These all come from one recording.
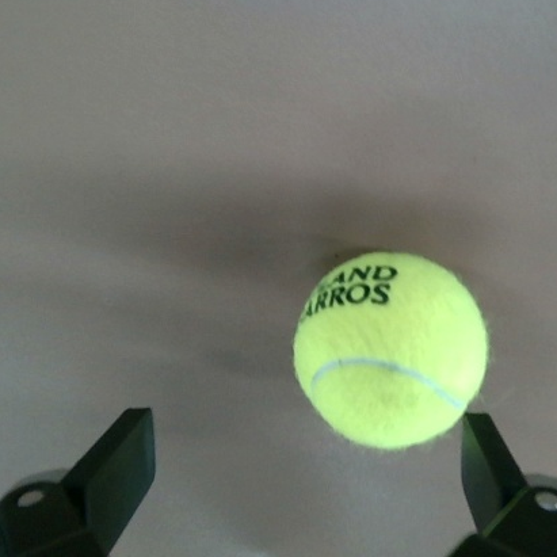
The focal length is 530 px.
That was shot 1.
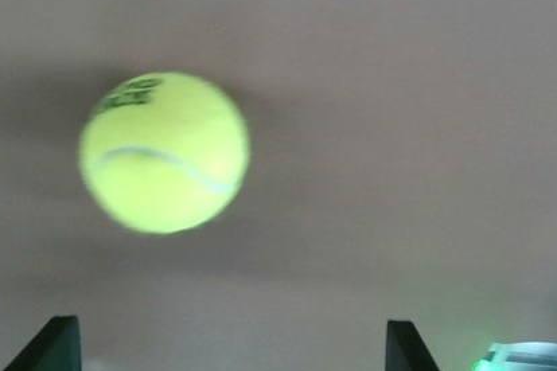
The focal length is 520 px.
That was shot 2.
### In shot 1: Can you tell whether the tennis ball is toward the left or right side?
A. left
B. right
B

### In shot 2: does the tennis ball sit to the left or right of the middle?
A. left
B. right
A

